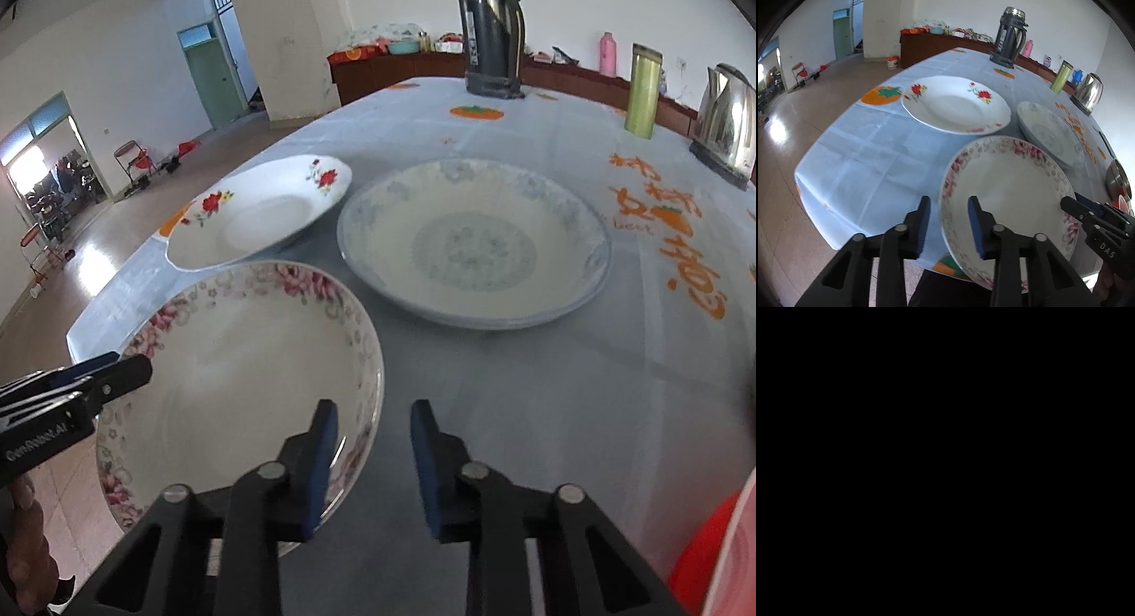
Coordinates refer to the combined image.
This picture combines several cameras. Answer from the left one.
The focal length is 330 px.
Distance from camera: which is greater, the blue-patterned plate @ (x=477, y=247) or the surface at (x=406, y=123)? The surface at (x=406, y=123) lies farther out.
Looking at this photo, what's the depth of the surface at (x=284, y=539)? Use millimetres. It's roughly 57 mm from the lens.
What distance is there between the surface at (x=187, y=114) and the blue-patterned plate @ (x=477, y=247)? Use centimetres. About 602.5 cm.
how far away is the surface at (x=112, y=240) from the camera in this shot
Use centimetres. 256.6 cm or so.
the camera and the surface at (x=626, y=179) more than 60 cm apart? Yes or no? no
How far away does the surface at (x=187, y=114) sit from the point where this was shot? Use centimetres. Looks like 404.4 cm.
